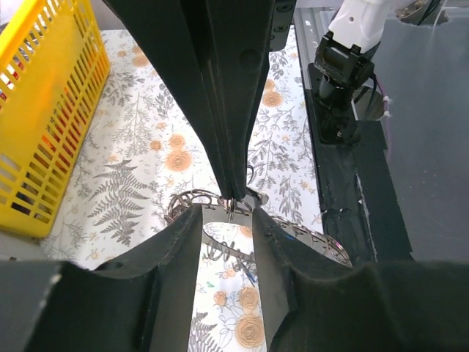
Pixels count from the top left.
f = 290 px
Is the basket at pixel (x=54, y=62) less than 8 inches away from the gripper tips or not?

Nope

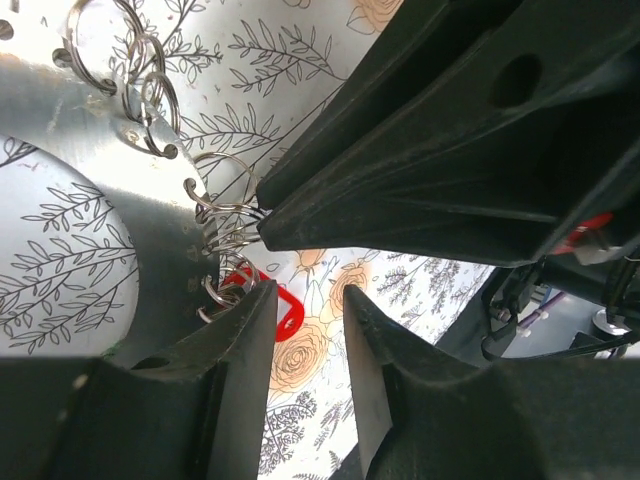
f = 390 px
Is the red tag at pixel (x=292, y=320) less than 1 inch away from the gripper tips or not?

Nope

